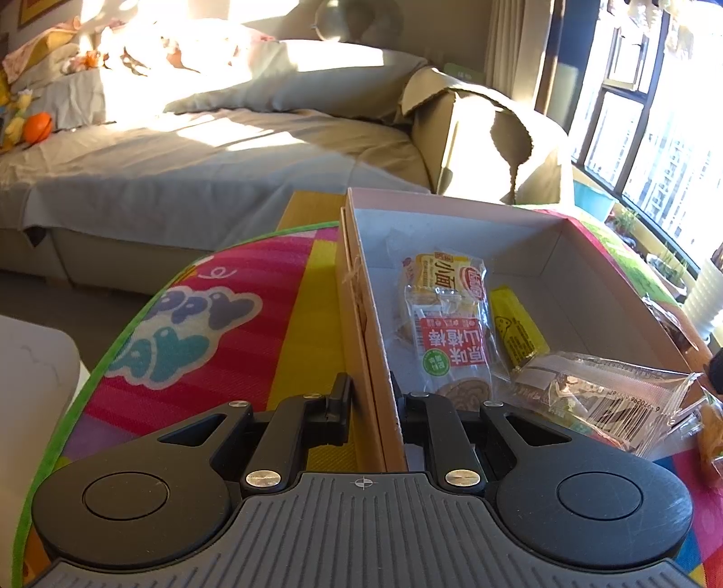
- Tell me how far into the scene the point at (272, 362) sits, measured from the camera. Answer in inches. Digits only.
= 7.2
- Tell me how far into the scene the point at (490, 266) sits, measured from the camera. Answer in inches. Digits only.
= 10.5
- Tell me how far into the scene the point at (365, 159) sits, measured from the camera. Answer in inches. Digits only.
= 27.8
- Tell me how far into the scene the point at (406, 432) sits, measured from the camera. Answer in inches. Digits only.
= 3.7
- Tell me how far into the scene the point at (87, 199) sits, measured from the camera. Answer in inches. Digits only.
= 23.9
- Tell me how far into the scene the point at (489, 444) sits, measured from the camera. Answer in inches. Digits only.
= 3.1
